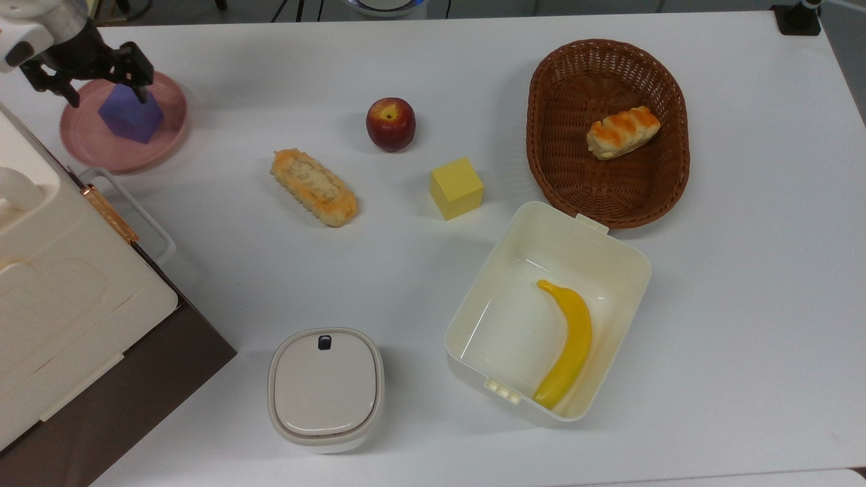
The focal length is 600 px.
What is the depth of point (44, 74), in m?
0.80
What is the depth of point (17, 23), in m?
0.65
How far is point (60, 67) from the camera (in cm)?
72.7
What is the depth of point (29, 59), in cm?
75.3
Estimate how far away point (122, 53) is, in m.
0.77
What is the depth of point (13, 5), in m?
0.62
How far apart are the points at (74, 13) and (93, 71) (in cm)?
10.6
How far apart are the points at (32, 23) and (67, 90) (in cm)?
18.6
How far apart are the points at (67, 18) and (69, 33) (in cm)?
2.0
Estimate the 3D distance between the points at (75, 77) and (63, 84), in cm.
1.8
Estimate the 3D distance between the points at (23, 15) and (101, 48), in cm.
11.2
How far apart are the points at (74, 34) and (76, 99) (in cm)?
16.4
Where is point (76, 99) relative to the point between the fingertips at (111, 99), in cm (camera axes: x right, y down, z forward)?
-4.1, 0.3, -1.4
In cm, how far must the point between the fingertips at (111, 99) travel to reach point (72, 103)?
4.9
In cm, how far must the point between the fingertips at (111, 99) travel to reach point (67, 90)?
5.4
